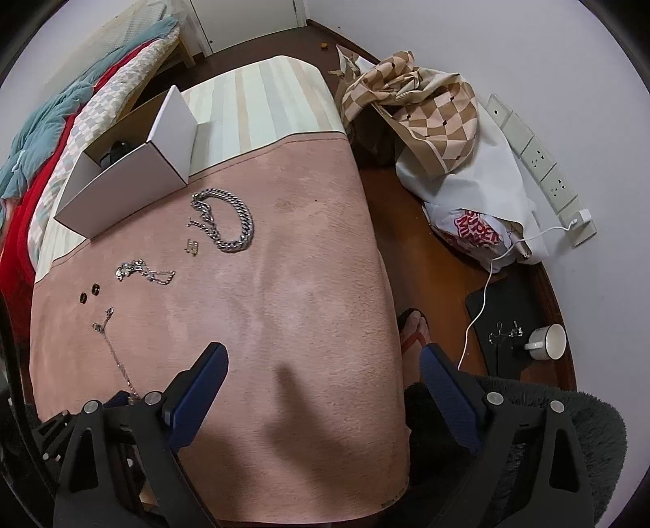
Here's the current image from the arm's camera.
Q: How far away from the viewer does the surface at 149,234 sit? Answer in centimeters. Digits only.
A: 20.5
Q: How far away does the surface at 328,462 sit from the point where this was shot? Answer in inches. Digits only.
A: 5.2
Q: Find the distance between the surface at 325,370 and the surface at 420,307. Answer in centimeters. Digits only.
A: 49.4
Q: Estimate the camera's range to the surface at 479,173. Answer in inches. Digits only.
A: 19.0
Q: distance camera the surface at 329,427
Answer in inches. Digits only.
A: 5.5
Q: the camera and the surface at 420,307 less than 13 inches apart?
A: no
